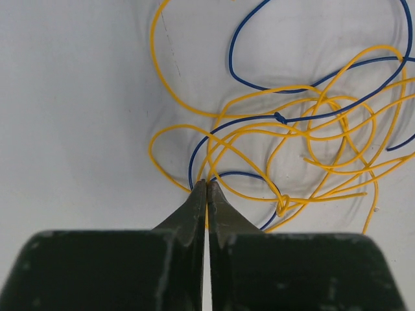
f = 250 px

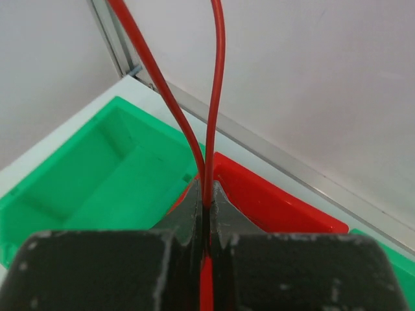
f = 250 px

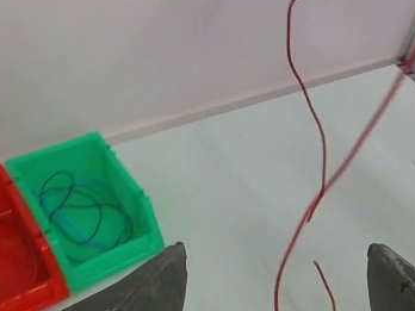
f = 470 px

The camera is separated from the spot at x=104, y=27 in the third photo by 25.4 inches.
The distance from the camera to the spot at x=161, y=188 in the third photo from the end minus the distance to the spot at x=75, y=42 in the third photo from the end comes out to 1.2 inches.
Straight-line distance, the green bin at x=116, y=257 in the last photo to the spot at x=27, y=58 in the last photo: 10.7 inches.
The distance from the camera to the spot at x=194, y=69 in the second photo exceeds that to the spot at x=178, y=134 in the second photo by 3.6 inches.
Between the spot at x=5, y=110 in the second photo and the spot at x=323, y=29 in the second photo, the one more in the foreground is the spot at x=323, y=29 in the second photo.
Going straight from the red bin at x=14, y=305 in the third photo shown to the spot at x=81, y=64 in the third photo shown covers 12.6 inches.
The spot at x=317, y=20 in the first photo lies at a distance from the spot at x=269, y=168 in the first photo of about 3.5 inches.
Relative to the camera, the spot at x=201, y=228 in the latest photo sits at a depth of 25.4 inches.
